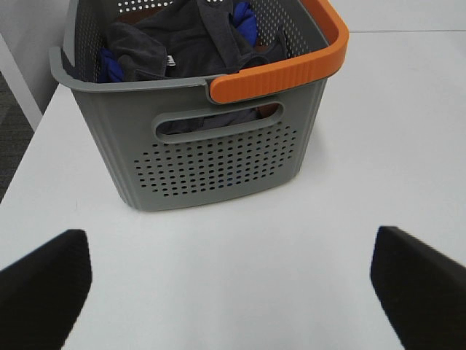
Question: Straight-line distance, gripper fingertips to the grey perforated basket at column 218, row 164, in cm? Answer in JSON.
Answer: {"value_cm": 25.2}

